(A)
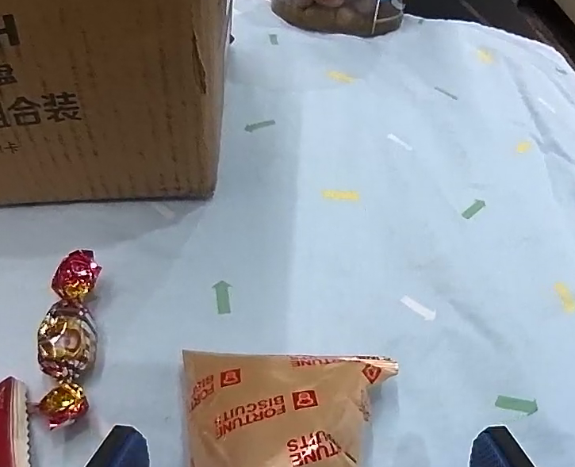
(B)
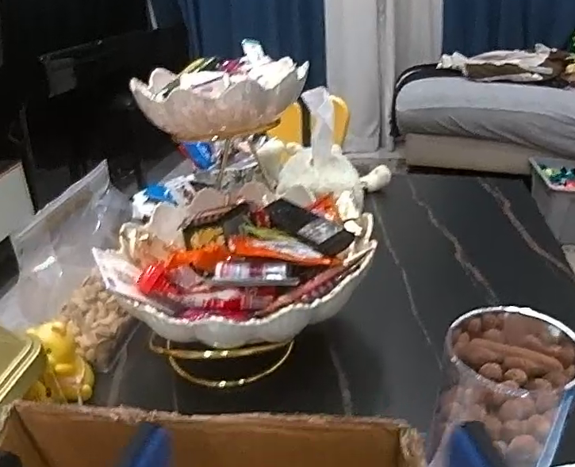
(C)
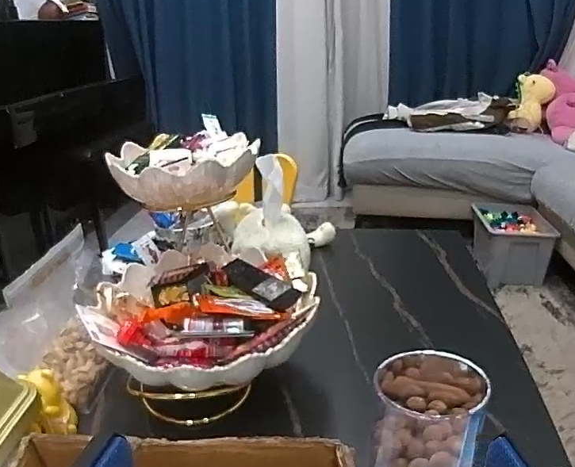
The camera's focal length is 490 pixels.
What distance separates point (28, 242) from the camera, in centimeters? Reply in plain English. Maybe 192.0 cm.
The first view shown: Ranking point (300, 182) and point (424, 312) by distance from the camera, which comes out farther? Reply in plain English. I'd go with point (300, 182).
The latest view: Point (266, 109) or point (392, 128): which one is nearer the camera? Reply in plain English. Point (392, 128) is closer.
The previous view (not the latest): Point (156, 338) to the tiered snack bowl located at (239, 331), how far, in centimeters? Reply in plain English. Close to 13.1 cm.
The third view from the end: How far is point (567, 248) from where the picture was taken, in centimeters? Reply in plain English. Around 20.0 cm.
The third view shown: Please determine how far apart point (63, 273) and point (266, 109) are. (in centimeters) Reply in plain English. I get 208.9 cm.
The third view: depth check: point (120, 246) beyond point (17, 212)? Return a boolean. False
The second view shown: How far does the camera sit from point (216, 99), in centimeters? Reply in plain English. 45.8 cm.
